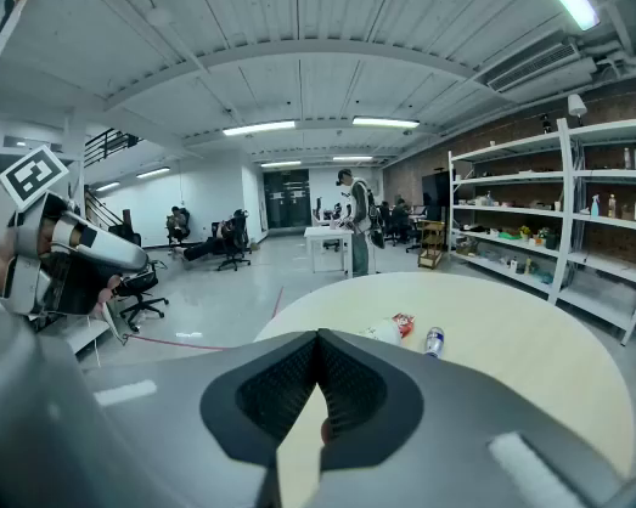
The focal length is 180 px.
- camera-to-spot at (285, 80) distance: 1.91 meters.
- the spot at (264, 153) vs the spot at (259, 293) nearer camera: The spot at (259, 293).
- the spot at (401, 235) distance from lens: 4.57 meters.
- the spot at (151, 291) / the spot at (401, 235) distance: 5.52 meters.
